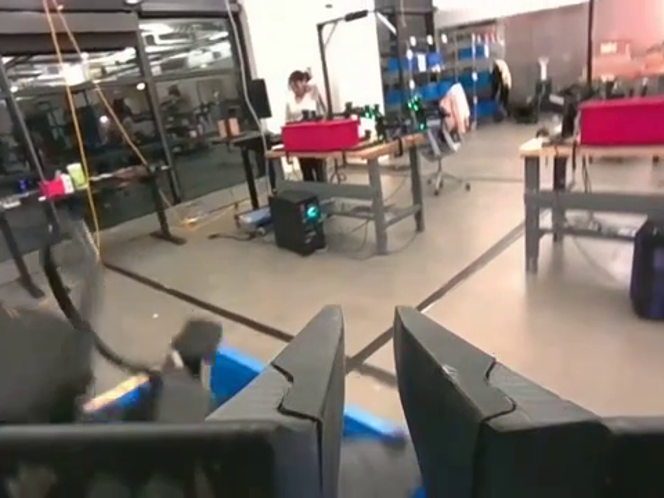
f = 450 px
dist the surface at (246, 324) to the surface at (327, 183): 4.6 ft
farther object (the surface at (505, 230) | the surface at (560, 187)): the surface at (505, 230)
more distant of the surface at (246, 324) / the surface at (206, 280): the surface at (206, 280)
